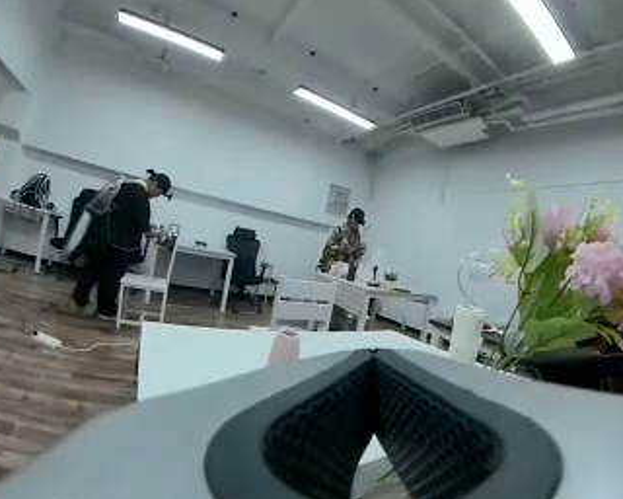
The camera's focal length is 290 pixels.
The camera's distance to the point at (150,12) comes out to 2.81 m.
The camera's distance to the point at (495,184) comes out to 3.20 m.
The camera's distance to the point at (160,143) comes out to 3.93 m.
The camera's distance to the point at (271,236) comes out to 4.91 m.
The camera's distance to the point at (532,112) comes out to 2.37 m.
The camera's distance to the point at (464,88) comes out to 3.15 m.
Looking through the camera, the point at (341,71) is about 3.52 m away.
